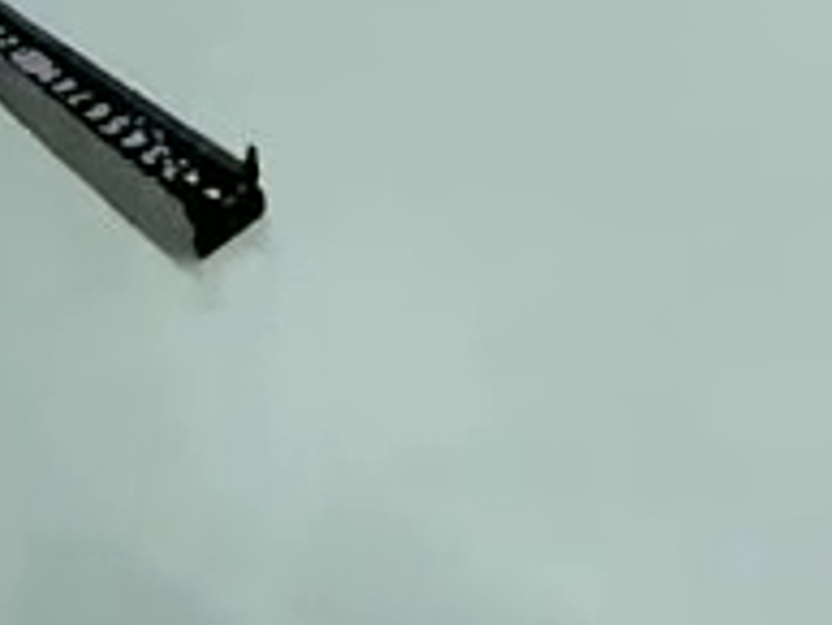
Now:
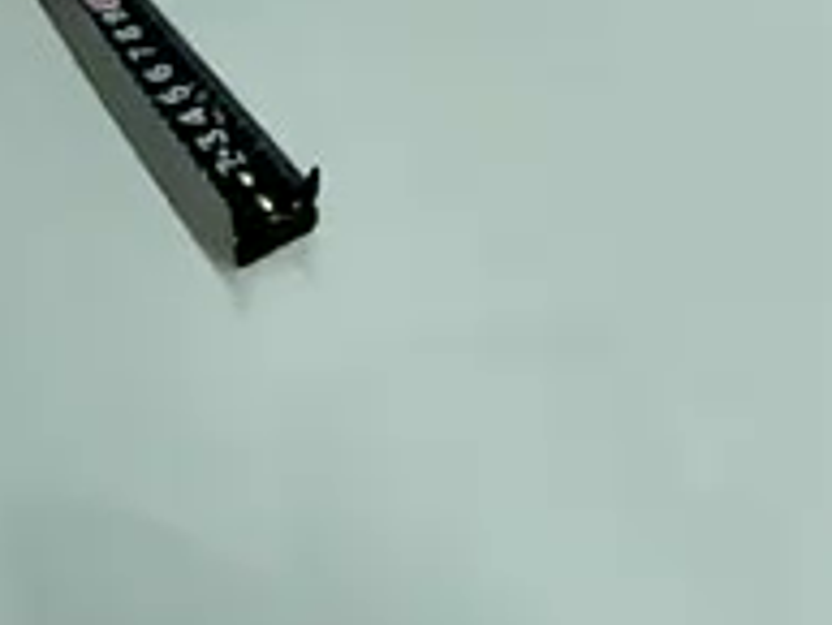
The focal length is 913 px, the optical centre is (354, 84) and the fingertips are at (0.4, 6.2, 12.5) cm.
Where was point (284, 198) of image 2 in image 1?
[229, 185]
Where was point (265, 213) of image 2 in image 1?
[215, 202]
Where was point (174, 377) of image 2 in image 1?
[147, 378]
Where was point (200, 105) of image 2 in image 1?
[140, 128]
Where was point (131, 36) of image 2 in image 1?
[68, 87]
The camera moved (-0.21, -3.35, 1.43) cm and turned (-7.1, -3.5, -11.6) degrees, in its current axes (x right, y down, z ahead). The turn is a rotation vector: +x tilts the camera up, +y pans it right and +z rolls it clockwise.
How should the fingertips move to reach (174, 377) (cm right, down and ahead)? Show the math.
Match in image 1: (147, 378)
Lens distortion: large, but it mostly cancels out here
Without the rotation = (147, 378) rotated by (7.1, 3.5, 11.6) degrees = (168, 215)
Disparity in y = 215 - 377 = -162 px
Pixels from centre = 215 - 84 = 131 px
Depth = (focal length · move down - pixels from centre · move ahead) / disparity = (913 · (-3.35) - 131 · 1.43) / (-162) = (-3058.55 - 187.33) / (-162) = -3245.88 / (-162) = 20.0 cm
Right of the camera ≈ -4.2 cm
Down from the camera ≈ 6.8 cm
From the fingertips = (right, down, depth) - fingertips = (-4.2, 6.8, 20.0) - (0.4, 6.2, 12.5) = (-4.6, 0.6, 7.5) cm
Would closing now pinch that exact spot? no
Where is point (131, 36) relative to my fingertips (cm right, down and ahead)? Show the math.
Match in image 1: (68, 87)
Lens distortion: small
Without the rotation = (68, 87) rotated by (7.1, 3.5, 11.6) degrees = (142, -77)
Disparity in y = -77 - 36 = -113 px
Pixels from centre = -77 - 84 = -161 px
Depth = (focal length · move down - pixels from centre · move ahead) / disparity = (913 · (-3.35) - (-161) · 1.43) / (-113) = (-3058.55 - (-230.23)) / (-113) = -2828.32 / (-113) = 25.0 cm
Right of the camera = (x - centre x) · depth / focal length = (131 - 354) · 25.0 / 913 = -6.1 cm
Down from the camera = (y - centre y) · depth / focal length = (36 - 84) · 25.0 / 913 = -1.3 cm
From the fingertips = (right, down, depth) - fingertips = (-6.1, -1.3, 25.0) - (0.4, 6.2, 12.5) = (-6.5, -7.5, 12.5) cm
Would closing now pinch that exact spot? no
